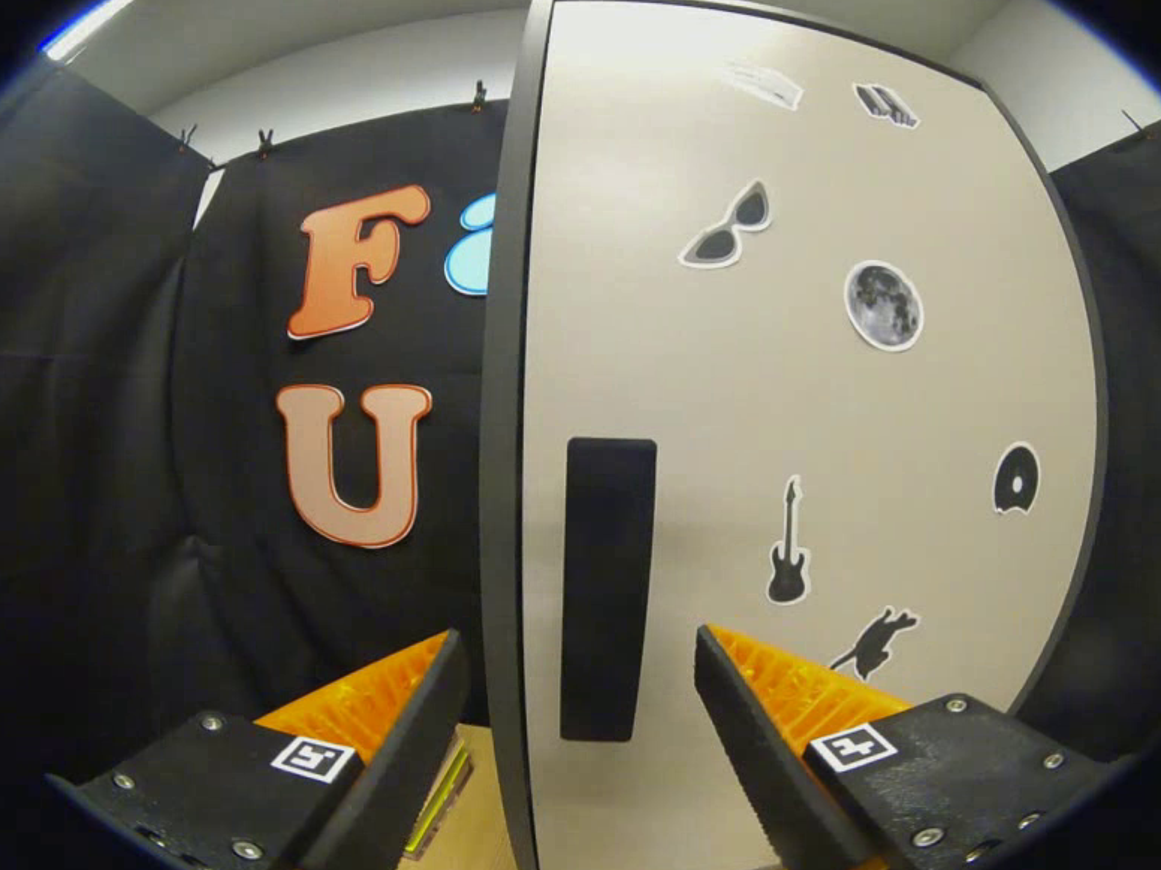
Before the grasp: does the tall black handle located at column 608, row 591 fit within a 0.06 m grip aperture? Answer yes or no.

yes

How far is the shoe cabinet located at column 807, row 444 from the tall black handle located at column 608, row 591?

0.102 m

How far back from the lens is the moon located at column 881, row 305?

0.181 m

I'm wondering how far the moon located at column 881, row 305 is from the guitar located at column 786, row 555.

0.132 m

